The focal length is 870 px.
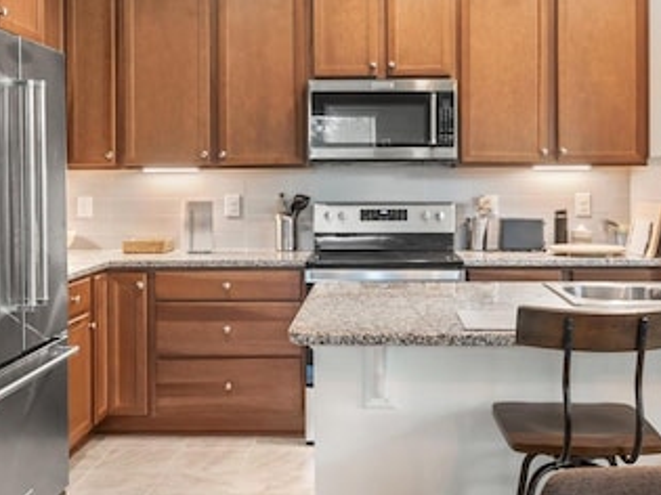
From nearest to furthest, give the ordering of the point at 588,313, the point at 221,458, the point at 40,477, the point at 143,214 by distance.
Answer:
the point at 588,313, the point at 40,477, the point at 221,458, the point at 143,214

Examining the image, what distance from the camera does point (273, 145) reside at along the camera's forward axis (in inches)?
178

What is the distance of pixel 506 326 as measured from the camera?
89.4 inches

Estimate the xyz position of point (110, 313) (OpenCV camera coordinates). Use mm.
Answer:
(-1061, 313, 4263)

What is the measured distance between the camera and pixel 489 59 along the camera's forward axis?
174 inches

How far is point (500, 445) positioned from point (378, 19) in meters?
2.61

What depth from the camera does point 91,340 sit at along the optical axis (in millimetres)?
4086

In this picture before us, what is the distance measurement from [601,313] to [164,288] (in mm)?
2683

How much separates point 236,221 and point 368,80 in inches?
43.9

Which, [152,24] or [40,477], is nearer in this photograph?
[40,477]

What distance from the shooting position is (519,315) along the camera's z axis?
2100mm

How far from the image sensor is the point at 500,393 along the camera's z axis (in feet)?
8.06

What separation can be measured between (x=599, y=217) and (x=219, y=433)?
2.34 m

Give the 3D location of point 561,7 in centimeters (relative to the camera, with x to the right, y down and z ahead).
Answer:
(119, -124, 436)

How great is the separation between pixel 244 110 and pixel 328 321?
7.79ft

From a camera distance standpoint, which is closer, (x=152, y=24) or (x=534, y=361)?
(x=534, y=361)

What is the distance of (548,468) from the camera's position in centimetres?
219

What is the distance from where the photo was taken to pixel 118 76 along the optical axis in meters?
4.51

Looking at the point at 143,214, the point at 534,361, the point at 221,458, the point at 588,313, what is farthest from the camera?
the point at 143,214

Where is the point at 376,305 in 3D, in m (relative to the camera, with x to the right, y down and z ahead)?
(0.14, 0.17, 2.64)

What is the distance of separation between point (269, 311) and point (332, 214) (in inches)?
27.6

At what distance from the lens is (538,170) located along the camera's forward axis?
475 cm
